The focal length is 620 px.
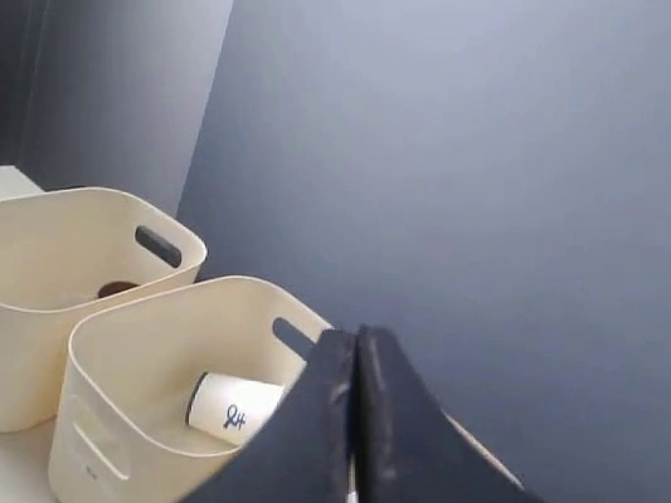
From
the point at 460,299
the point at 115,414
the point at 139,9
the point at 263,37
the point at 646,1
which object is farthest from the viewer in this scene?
the point at 139,9

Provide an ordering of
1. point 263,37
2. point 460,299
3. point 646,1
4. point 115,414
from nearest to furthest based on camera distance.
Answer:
1. point 115,414
2. point 646,1
3. point 460,299
4. point 263,37

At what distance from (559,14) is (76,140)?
48.01 inches

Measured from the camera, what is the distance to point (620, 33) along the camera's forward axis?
2.192ft

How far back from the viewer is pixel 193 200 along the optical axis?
125.4 cm

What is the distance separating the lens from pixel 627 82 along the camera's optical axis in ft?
2.202

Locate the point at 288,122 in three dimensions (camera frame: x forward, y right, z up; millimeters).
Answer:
(1040, -79, 218)

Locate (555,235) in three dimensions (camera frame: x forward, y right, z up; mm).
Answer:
(750, 269, 19)

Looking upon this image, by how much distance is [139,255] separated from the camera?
77.3 cm

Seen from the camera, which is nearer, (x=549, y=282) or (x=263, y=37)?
(x=549, y=282)

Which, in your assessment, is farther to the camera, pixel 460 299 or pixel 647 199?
pixel 460 299

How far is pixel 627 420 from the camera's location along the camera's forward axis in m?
0.728

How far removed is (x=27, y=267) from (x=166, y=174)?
0.666m

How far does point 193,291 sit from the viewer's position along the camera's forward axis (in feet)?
2.031

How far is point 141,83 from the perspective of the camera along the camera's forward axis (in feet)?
4.440

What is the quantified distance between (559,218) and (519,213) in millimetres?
52

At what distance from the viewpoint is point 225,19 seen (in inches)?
45.33

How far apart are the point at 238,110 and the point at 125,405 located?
65.6 centimetres

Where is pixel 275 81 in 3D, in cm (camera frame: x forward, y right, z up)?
(105.2, -10.4, 29.3)

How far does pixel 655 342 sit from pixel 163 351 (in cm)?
53.0

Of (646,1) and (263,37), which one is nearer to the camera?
(646,1)

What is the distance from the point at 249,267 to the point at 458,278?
44.9 cm

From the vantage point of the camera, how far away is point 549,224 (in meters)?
0.754
